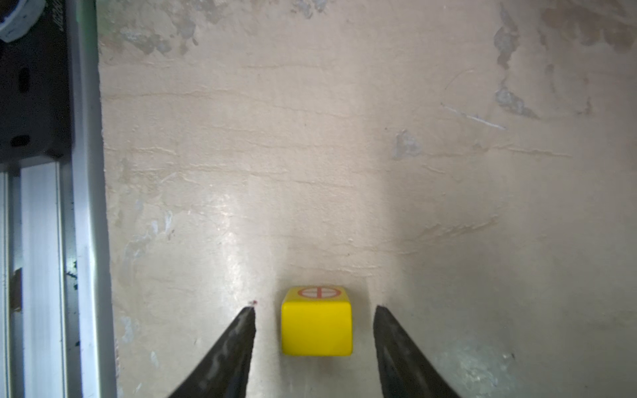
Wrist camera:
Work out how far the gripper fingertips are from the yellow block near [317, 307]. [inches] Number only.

0.3

